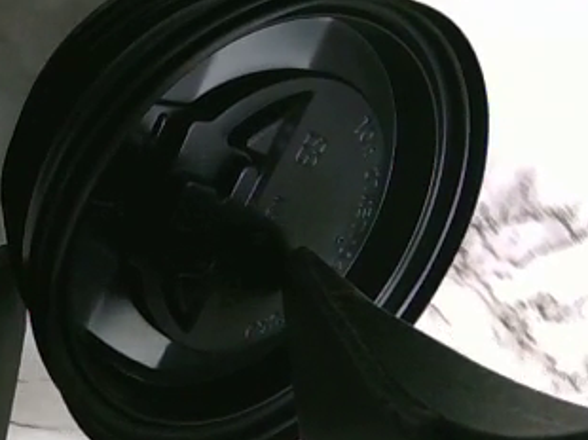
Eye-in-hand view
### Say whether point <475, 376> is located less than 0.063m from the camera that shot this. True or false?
False

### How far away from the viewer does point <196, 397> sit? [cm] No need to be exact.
Depth: 16cm.

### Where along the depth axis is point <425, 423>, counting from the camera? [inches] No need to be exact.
Roughly 3in from the viewpoint.

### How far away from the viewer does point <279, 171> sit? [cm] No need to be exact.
About 15cm from the camera.

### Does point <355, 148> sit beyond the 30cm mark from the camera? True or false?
False

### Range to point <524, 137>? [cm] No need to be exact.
Depth: 19cm.

